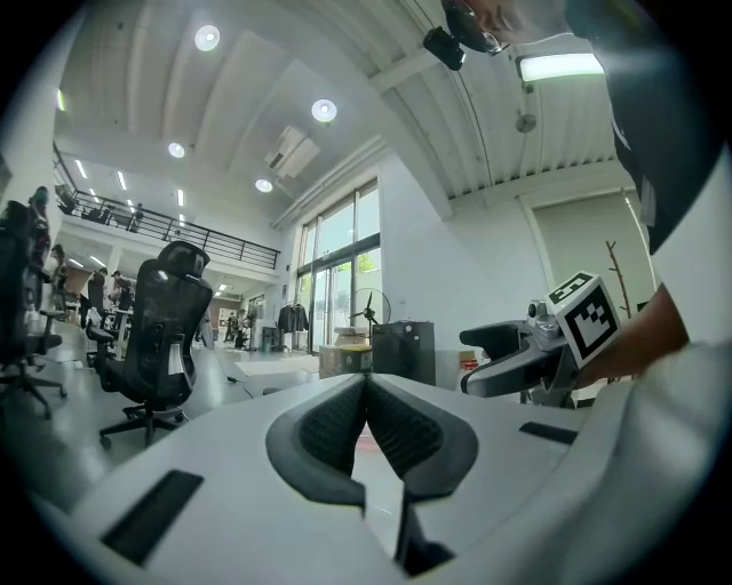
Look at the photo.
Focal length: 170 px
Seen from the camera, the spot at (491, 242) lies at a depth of 2.13 m.
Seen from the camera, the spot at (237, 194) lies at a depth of 5.37 m.
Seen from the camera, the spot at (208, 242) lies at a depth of 4.75 m.
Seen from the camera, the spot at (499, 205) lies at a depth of 2.07 m.
